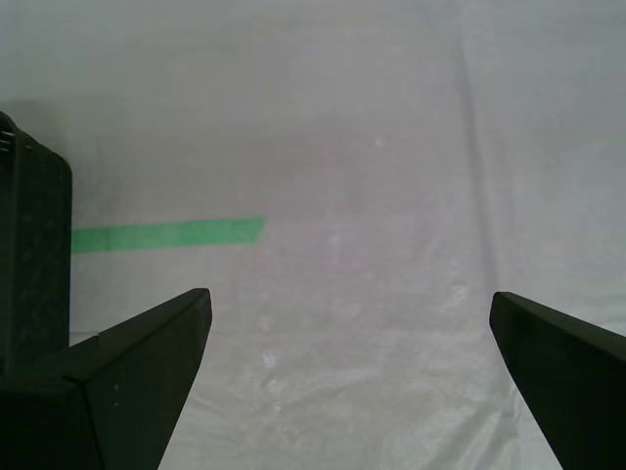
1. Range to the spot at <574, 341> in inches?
about 3.0 inches
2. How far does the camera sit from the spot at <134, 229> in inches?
about 11.2 inches
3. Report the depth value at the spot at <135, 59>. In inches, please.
about 12.1 inches
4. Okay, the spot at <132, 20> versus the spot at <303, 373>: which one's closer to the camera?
the spot at <303, 373>
